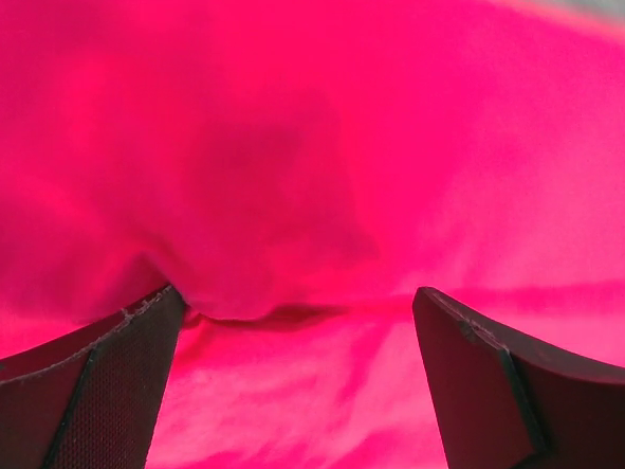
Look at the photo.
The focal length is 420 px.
closer one? the surface at <511, 48> / the surface at <328, 427>
Answer:
The surface at <511, 48>.
Depth order question: does the surface at <243, 415> come after the surface at <337, 131> going away from the camera? Answer yes or no.
Answer:
Yes.
Judging by depth only, is the surface at <457, 110> nearer to the viewer than the surface at <430, 410>? Answer yes or no.
Answer:
Yes.
Could you check if the surface at <269, 416> is closer to the camera than 40 cm? Answer yes or no.
Answer:
Yes.
how far is it the surface at <243, 415> to the surface at <269, 416>
Measure in cm.
Answer:
1.2 cm.
